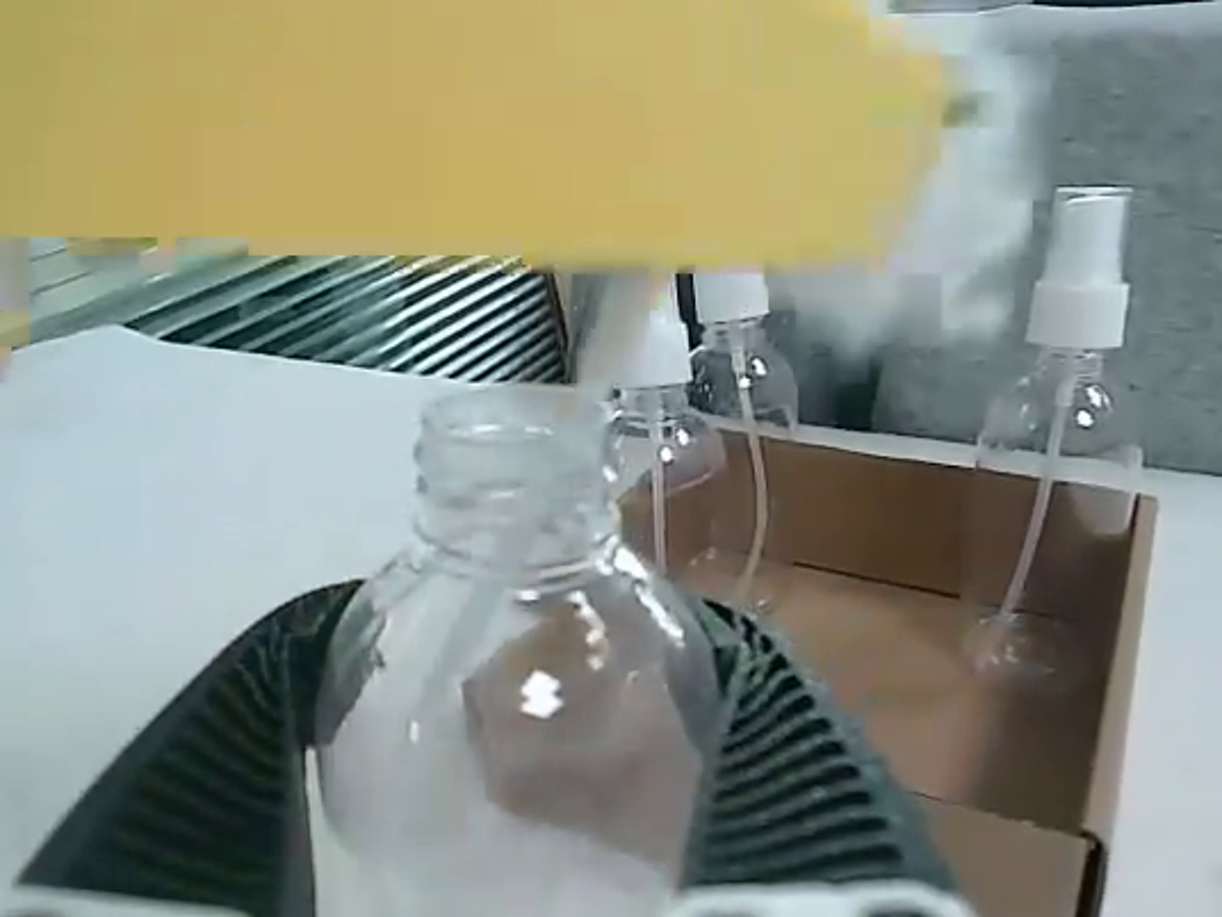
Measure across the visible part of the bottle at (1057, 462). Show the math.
True size ≈ 15.7 cm
Edge pixels: (1019, 676), (1107, 189)
Size in pixels = √((1107 − 1019)² + (676 − 189)²) = 495 px
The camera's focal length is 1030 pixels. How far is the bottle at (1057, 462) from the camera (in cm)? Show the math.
Distance from the camera = focal length × true size ÷ size in pixels = 1030 × 15.7 ÷ 495 = 32.7 cm
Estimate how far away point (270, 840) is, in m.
0.089
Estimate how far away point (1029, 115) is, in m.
0.442
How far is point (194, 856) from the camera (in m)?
0.085
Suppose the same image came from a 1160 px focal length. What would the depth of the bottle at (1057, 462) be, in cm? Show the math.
Distance from the camera = focal length × true size ÷ size in pixels = 1160 × 15.7 ÷ 495 = 36.8 cm
